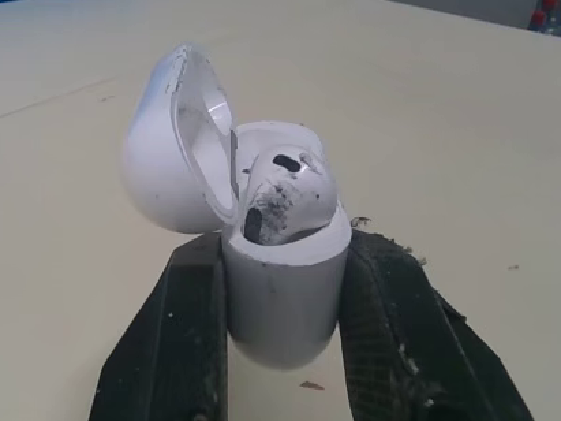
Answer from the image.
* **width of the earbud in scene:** 1.3 centimetres
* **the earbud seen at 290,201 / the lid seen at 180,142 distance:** 1.7 centimetres
